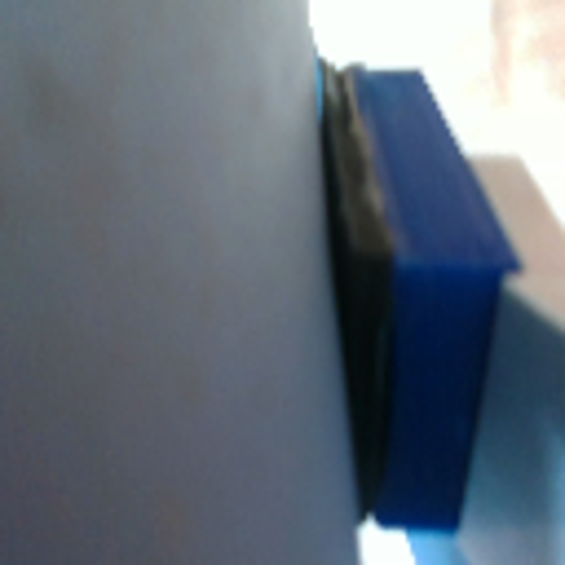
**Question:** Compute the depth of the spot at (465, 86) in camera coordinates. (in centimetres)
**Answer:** 15.7cm.

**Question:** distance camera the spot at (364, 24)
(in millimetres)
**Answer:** 150mm.

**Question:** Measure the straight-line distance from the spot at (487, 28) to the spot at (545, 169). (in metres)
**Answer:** 0.042m.

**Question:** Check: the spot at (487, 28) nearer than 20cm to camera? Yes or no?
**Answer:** Yes.

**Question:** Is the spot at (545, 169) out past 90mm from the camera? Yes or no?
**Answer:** Yes.

